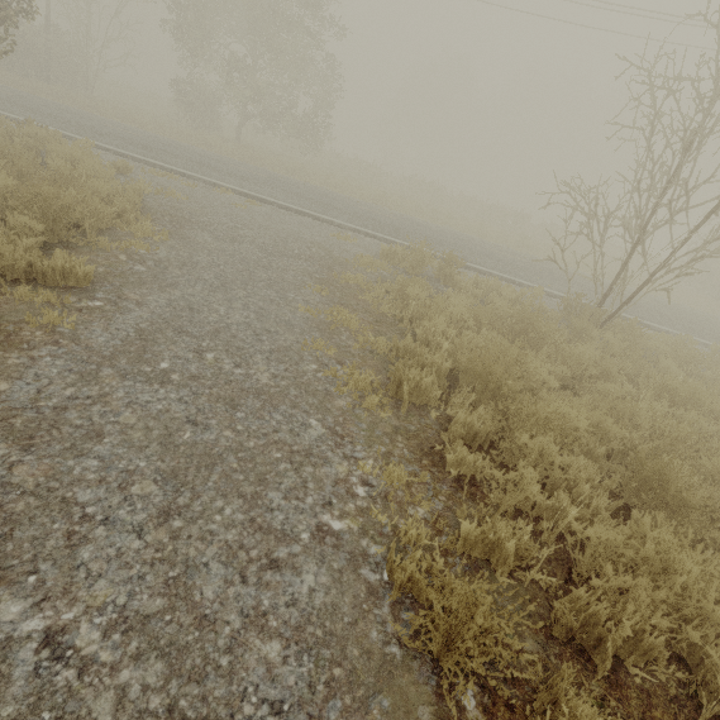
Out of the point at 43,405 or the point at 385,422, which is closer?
the point at 43,405

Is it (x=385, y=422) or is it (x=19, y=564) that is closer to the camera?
(x=19, y=564)

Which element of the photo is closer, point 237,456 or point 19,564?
point 19,564

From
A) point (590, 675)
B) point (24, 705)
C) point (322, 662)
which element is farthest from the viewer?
point (590, 675)

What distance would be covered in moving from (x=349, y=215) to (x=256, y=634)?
12.0 meters

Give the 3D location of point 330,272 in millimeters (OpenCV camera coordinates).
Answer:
(-572, -1760, 8051)

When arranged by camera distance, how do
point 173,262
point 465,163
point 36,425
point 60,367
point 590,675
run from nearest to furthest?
point 590,675
point 36,425
point 60,367
point 173,262
point 465,163

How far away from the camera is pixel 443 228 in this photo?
54.4ft

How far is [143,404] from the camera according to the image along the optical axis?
11.2ft

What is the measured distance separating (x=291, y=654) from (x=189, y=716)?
49cm

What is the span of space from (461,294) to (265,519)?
257 inches

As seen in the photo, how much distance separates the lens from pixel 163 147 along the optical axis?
1409 centimetres

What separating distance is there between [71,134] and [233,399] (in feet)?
42.1

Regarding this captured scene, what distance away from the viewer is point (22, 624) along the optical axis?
1.96 meters

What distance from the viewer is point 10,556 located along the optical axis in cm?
219

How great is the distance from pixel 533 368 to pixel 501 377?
0.67 meters

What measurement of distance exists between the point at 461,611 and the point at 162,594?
156cm

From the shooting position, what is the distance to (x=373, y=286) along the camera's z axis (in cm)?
792

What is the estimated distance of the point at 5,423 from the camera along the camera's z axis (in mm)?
2901

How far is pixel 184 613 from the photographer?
2.17 m

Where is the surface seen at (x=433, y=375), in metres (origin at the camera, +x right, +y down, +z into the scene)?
(0.86, 0.17, 4.69)

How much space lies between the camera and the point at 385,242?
37.1 feet

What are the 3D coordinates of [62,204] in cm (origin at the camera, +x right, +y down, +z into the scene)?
(-426, -225, 588)
